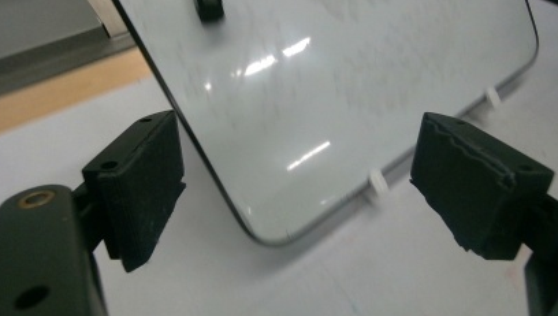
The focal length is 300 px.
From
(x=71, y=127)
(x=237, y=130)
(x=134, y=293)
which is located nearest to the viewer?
(x=237, y=130)

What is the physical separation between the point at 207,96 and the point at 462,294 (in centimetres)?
24.0

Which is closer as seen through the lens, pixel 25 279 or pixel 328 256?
pixel 25 279

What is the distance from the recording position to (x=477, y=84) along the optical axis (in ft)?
0.982

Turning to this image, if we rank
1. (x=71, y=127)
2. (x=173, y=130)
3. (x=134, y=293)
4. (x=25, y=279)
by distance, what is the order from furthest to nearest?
(x=71, y=127) > (x=134, y=293) > (x=173, y=130) > (x=25, y=279)

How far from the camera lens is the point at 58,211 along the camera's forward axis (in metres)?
0.062

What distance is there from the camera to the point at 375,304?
22.2 centimetres

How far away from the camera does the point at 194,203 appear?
27.3 centimetres

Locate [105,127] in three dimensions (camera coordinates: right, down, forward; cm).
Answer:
(-19.0, -3.3, 32.4)

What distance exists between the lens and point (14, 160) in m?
0.298

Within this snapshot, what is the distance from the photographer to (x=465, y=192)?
7.9cm

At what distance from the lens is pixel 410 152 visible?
26.7 centimetres

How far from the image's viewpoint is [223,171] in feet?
0.661

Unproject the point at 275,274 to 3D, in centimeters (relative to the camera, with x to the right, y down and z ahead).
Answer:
(-0.3, 9.2, 23.6)

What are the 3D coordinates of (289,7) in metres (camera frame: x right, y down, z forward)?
(0.008, -0.113, 0.221)

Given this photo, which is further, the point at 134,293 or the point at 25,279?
the point at 134,293

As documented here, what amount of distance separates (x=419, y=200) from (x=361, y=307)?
111 millimetres

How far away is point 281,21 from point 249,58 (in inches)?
1.53

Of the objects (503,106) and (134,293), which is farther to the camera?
(503,106)

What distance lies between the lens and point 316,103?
9.00 inches

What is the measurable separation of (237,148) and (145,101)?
20.0 centimetres

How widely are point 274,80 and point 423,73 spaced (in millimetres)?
148

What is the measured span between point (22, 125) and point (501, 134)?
52.4 cm
